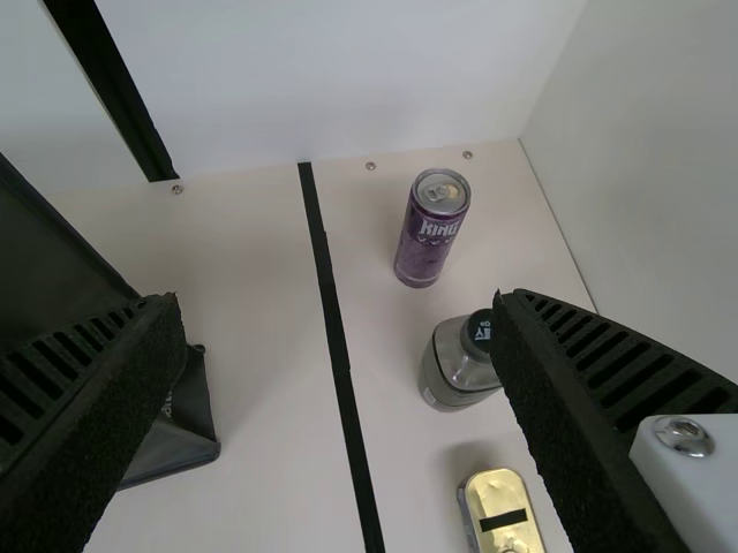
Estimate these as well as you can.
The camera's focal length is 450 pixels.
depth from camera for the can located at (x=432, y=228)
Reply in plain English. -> The can located at (x=432, y=228) lies at roughly 423 mm from the camera.
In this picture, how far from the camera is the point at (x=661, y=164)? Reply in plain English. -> The camera is separated from the point at (x=661, y=164) by 415 mm.
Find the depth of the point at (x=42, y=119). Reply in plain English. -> The point at (x=42, y=119) sits 477 mm from the camera.
